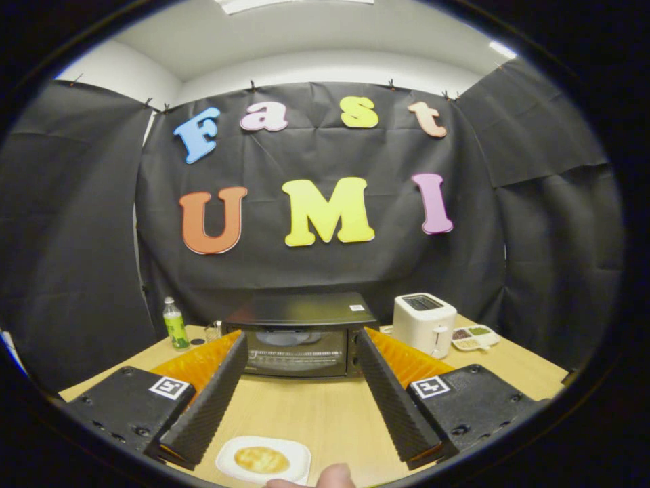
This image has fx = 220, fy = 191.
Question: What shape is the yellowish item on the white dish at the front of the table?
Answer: It is roughly oval.

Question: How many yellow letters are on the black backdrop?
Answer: Two letters

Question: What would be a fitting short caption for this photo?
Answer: Gripper facing a tabletop kitchen setup

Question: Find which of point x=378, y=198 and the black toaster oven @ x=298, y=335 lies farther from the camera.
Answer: Point x=378, y=198.

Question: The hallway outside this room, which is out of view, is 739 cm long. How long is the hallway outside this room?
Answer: The hallway is 739 cm long.

